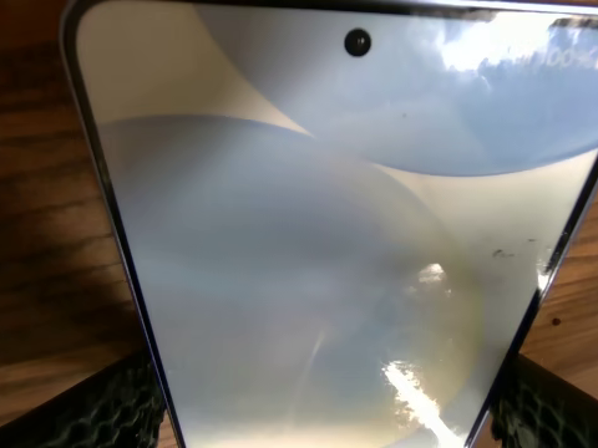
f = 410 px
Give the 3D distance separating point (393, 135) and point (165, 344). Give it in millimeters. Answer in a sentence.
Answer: Between point (393, 135) and point (165, 344), the distance is 60 mm.
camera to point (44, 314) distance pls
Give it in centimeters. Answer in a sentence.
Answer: The range from the camera to point (44, 314) is 8.5 cm.
